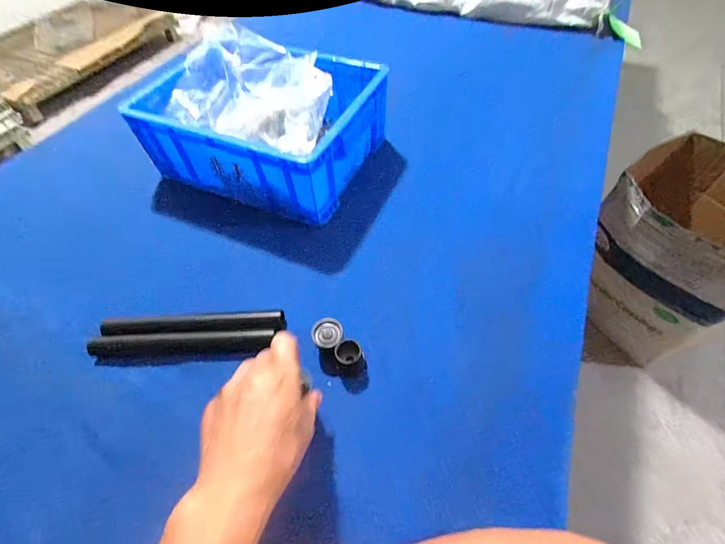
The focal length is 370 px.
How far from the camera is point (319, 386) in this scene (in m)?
0.42

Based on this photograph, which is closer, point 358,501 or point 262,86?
point 358,501

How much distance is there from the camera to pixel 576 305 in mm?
442

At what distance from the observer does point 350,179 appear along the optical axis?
590 mm

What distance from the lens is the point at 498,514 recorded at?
355 millimetres

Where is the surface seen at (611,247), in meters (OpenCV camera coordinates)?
(0.651, -0.064, 0.963)

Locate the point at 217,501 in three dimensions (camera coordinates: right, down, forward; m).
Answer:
(-0.093, 0.148, 0.237)

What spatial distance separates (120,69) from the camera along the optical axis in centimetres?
207.6

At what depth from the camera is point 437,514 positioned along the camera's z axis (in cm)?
35.6

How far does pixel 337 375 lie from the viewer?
419mm

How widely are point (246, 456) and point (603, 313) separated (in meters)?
1.17

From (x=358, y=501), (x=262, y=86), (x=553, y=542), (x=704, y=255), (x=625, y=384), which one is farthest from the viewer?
(x=625, y=384)

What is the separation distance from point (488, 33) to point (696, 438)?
115.6 cm

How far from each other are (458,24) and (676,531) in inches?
52.23

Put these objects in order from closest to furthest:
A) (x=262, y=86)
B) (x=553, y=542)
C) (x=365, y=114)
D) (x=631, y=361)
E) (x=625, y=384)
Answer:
(x=553, y=542)
(x=365, y=114)
(x=262, y=86)
(x=625, y=384)
(x=631, y=361)

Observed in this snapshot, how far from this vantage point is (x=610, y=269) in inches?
39.01

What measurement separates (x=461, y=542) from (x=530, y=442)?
0.15 meters

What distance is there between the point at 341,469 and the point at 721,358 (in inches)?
43.53

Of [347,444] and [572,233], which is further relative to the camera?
[572,233]

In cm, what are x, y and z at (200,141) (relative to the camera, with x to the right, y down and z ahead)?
(-23.2, -18.7, 52.6)

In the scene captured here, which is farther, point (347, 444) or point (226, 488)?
point (347, 444)

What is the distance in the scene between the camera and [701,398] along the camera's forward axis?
3.320 ft

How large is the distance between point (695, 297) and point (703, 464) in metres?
0.44
